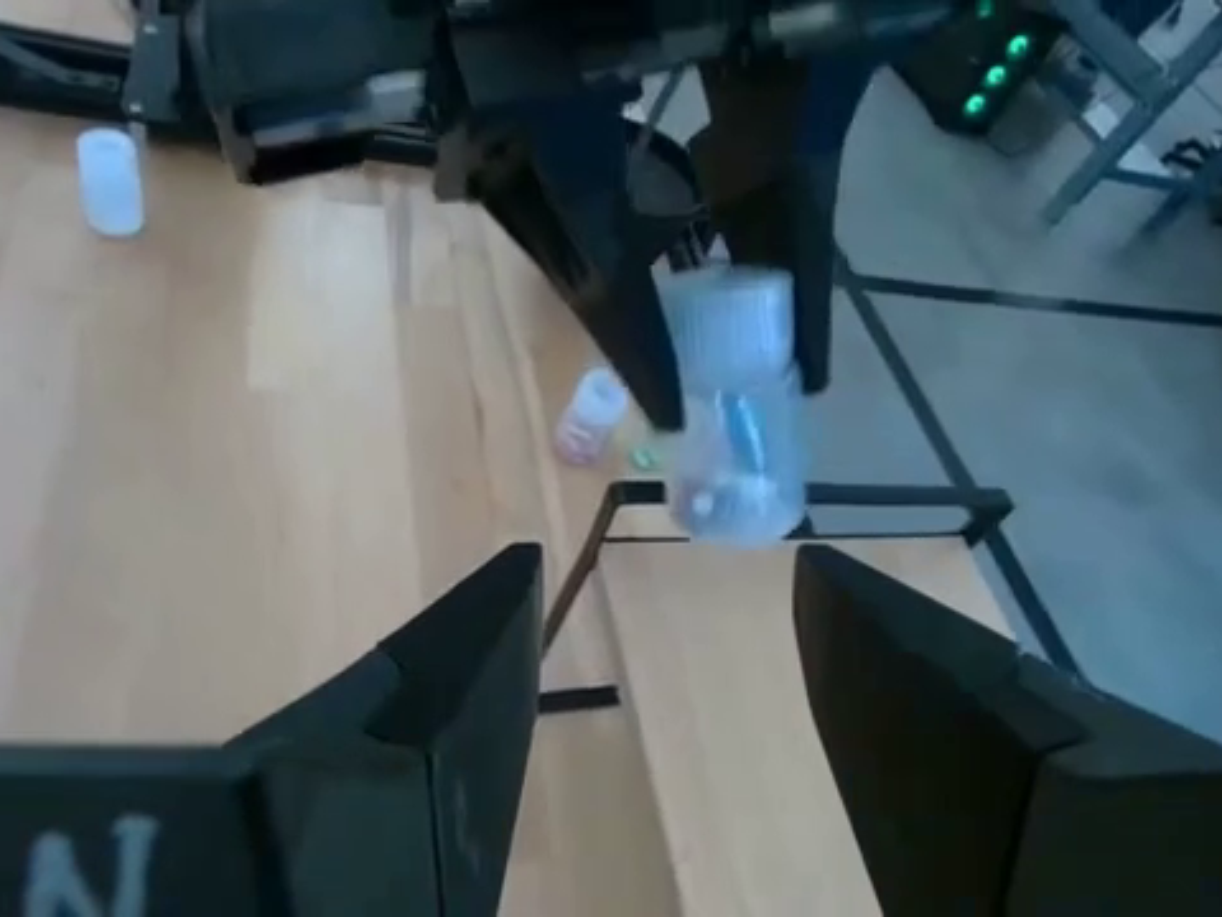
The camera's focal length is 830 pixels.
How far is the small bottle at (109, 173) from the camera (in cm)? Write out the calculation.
Actual span: about 6.8 cm
Edges: (105, 127), (115, 236)
Apparent span = sqrt((115 - 105)^2 + (236 - 127)^2) = 109 px
Depth = focal length * actual span / apparent span = 830 * 6.8 / 109 = 51.8 cm
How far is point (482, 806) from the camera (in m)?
0.080
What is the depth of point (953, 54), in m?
3.458
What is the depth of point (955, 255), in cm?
275.0
